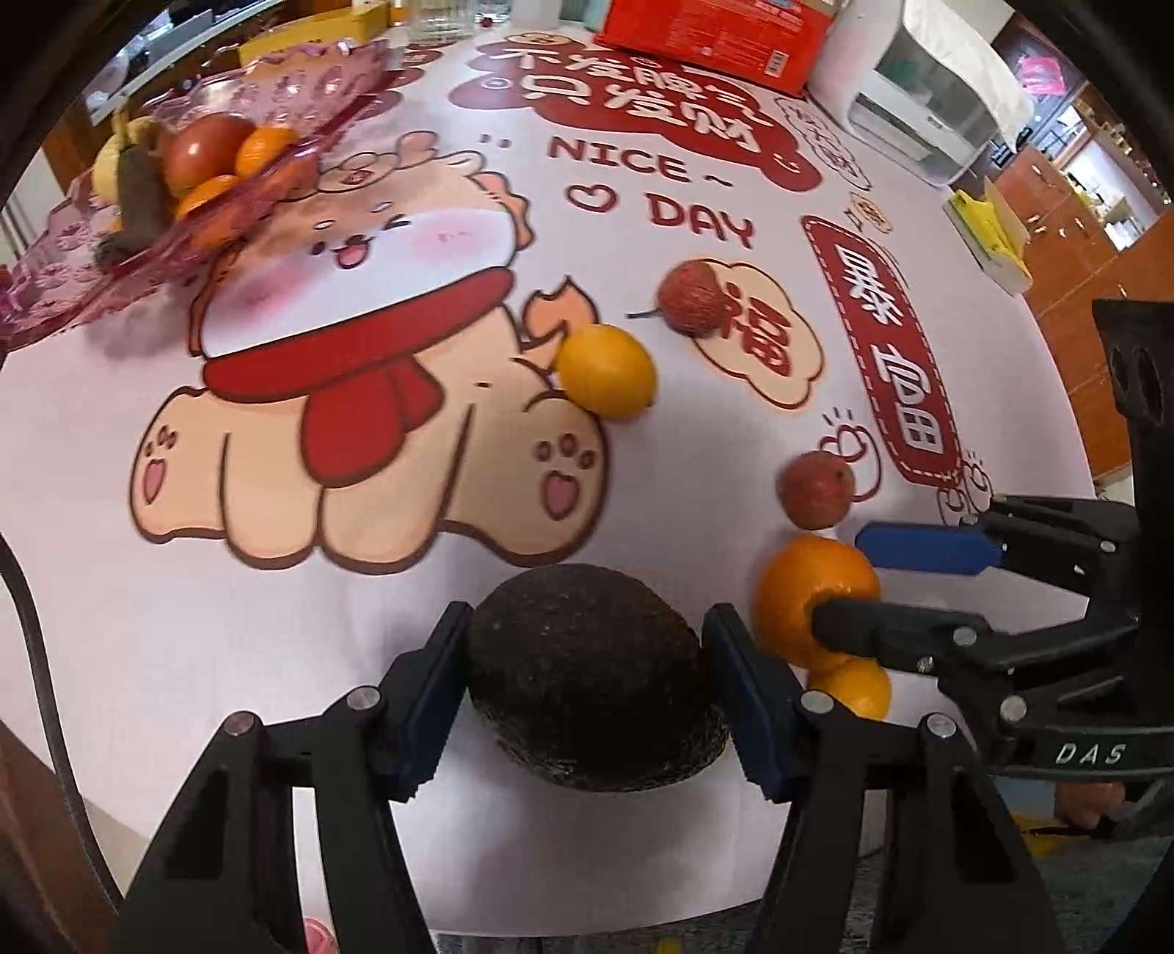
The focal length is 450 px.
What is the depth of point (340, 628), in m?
0.128
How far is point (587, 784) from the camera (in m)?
0.089
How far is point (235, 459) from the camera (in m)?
0.135
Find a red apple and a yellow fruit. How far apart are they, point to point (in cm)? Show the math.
Red apple: pixel (817, 485), depth ≈ 15.2 cm
Yellow fruit: pixel (605, 369), depth ≈ 14.5 cm
Difference in the image plane ≈ 8.8 cm
Depth difference = 15.2 − 14.5 = 0.7 cm
Distance = √(difference in the image plane² + depth difference²) = √(8.8² + 0.7²) = 8.8 cm
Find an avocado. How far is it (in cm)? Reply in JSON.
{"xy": [585, 671], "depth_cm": 8.6}
